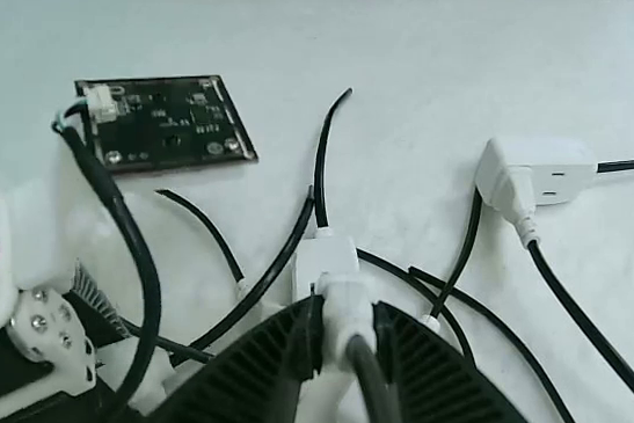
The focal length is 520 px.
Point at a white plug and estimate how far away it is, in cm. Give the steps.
Position in the image: (525, 173)
Opposite edges: (496, 209), (561, 138)
Size in the image = √((561 - 496)² + (209 - 138)²) = 96 px
Physical size ≈ 4.6 cm
Distance = focal length · physical size / size in the image = 520 · 4.6 / 96 = 24.9 cm
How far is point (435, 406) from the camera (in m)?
0.09
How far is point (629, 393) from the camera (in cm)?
20.0
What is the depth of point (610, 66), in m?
0.33
